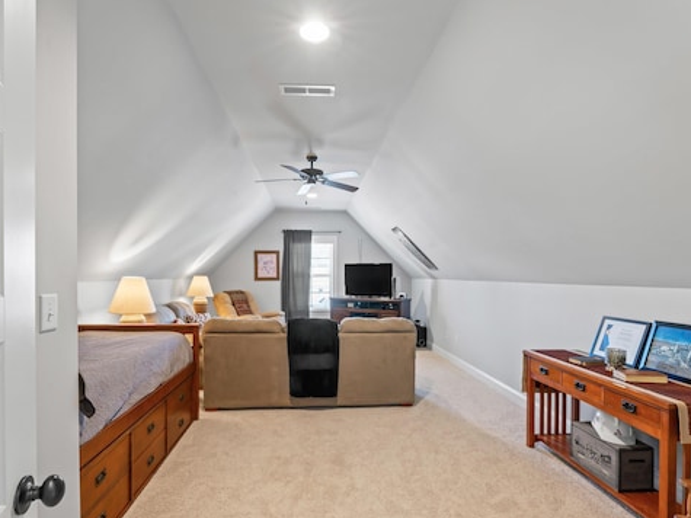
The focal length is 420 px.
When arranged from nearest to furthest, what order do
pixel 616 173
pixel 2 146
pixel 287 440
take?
pixel 2 146
pixel 616 173
pixel 287 440

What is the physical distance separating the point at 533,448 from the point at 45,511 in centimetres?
296

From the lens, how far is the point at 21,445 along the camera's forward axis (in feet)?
2.57

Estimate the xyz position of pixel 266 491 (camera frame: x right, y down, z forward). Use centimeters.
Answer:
(-46, 134, 239)

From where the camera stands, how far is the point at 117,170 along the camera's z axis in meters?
3.01

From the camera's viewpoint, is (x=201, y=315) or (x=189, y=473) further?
(x=201, y=315)

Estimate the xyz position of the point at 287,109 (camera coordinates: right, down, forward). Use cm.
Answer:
(-48, -122, 354)

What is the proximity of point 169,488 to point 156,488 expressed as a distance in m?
0.08

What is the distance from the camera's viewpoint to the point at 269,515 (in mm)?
2142

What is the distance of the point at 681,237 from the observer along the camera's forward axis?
83.6 inches

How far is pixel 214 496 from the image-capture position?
232 cm

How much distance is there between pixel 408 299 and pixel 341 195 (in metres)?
2.20

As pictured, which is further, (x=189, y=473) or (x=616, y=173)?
(x=189, y=473)

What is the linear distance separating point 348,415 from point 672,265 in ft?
8.54

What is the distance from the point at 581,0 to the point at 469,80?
0.89 metres

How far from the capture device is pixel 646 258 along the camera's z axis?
95.9 inches

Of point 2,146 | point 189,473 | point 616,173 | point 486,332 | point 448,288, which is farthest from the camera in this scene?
point 448,288

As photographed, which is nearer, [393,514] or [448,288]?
[393,514]

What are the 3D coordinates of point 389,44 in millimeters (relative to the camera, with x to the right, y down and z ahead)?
(255, -1268, 2576)

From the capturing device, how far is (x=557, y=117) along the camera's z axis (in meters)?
2.22

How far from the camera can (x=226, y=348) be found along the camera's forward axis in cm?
380

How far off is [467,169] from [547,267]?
103 centimetres

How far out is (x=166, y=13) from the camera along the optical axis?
2245 mm
